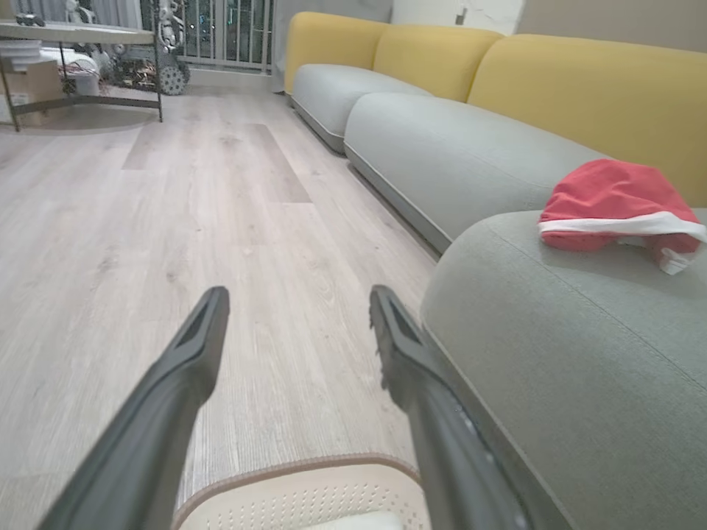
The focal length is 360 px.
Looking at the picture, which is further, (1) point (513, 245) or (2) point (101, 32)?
(2) point (101, 32)

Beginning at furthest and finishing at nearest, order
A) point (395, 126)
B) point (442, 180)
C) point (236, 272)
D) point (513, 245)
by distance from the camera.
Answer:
point (395, 126) > point (442, 180) > point (236, 272) > point (513, 245)

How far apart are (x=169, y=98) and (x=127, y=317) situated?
2546 mm

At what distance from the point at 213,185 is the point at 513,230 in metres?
1.166

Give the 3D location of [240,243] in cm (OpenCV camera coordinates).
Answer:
(-34.9, -6.8, 107.1)

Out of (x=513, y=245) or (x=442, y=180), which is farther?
(x=442, y=180)

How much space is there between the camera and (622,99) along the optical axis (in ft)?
4.028

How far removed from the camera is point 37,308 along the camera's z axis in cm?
70.3

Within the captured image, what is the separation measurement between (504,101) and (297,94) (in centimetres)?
152.2

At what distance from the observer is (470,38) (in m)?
1.921

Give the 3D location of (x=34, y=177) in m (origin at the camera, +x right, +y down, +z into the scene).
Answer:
(-1.206, -0.334, 1.192)

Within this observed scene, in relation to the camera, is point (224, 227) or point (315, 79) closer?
point (224, 227)

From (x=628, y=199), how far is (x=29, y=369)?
979mm

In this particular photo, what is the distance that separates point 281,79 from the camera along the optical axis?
3413 mm

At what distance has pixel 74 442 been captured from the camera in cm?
50.8

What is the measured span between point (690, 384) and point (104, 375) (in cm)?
83.2

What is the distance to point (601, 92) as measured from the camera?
129.5cm

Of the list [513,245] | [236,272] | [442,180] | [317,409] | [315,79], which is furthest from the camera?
[315,79]

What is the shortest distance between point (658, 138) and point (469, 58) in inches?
42.69

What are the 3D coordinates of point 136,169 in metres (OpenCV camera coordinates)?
(-0.913, -0.403, 1.397)

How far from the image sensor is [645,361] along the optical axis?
0.413m

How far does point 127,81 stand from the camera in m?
2.704

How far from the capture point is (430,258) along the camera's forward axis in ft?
3.966
